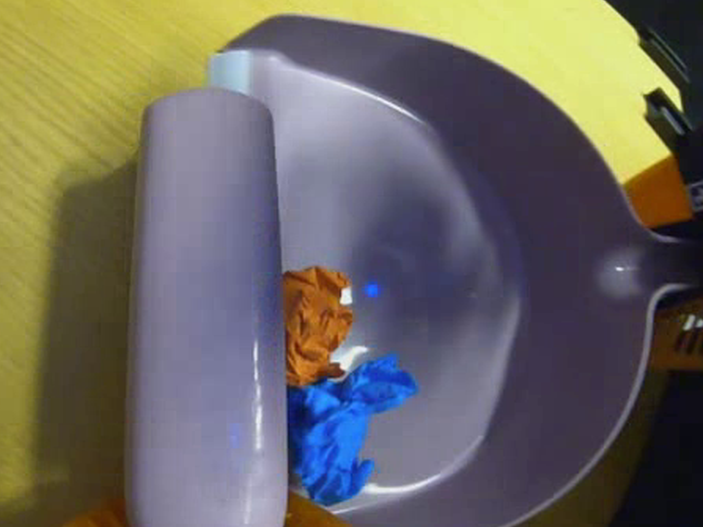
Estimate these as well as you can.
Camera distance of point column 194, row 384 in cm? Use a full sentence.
The scene depth at point column 194, row 384 is 10.3 cm.

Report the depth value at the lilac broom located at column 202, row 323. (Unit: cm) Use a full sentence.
Looking through the camera, the lilac broom located at column 202, row 323 is about 10.8 cm away.

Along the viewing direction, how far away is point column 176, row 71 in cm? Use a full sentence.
The distance between the lens and point column 176, row 71 is 16.7 cm.

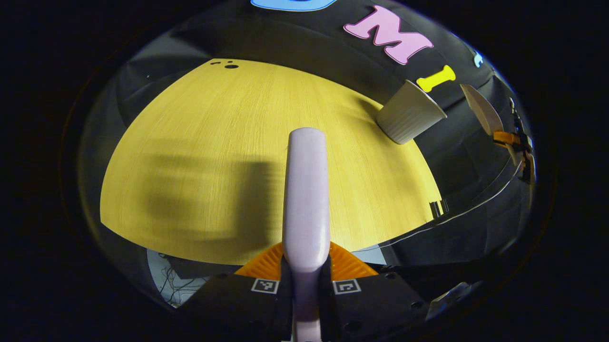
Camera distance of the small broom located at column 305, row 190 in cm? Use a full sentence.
The scene depth at the small broom located at column 305, row 190 is 11.6 cm.

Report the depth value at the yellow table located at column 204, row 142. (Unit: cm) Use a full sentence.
Looking through the camera, the yellow table located at column 204, row 142 is about 22.6 cm away.

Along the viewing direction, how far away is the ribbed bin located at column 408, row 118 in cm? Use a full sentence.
The distance between the lens and the ribbed bin located at column 408, row 118 is 42.2 cm.

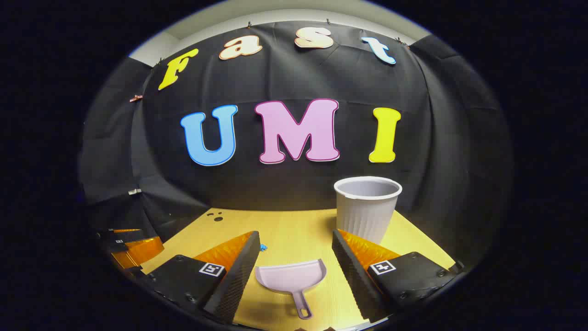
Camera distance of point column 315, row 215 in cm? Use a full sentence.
The scene depth at point column 315, row 215 is 70.6 cm.

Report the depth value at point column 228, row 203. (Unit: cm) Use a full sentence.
Looking through the camera, point column 228, row 203 is about 76.3 cm away.

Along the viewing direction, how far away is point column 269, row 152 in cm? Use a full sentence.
The distance between the lens and point column 269, row 152 is 65.2 cm.

